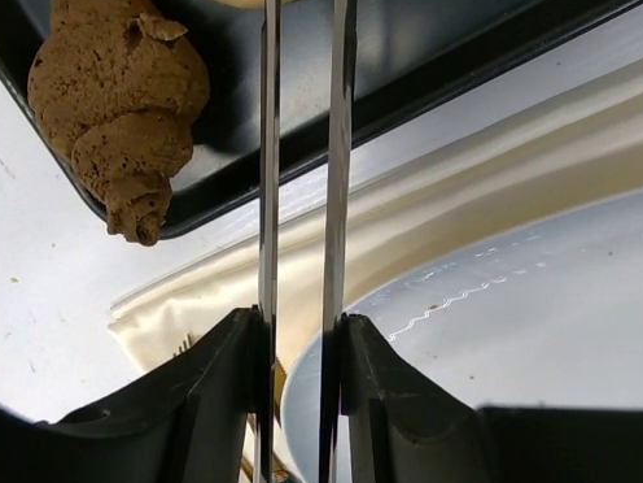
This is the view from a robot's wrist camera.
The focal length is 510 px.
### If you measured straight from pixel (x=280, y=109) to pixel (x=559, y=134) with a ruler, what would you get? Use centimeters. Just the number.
11.6

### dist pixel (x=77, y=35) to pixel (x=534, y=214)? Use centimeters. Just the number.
19.3

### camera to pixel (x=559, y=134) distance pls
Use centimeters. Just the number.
20.6

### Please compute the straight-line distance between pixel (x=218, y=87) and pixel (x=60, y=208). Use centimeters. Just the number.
11.4

